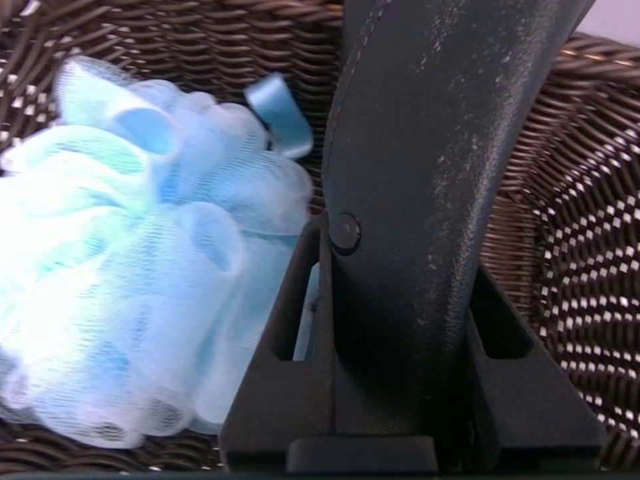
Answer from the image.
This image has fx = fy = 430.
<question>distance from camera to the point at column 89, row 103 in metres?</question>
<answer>Around 0.127 m.</answer>
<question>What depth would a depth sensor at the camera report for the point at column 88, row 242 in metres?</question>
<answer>Around 0.124 m.</answer>
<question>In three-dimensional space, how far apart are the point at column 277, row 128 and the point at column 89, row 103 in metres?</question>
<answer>Around 0.092 m.</answer>
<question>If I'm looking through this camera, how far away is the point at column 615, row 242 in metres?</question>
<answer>Around 0.189 m.</answer>
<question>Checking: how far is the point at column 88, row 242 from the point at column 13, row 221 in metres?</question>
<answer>Around 0.019 m.</answer>
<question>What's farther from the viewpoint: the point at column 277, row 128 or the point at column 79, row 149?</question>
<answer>The point at column 277, row 128.</answer>
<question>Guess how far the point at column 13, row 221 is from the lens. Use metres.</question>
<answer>Around 0.119 m.</answer>
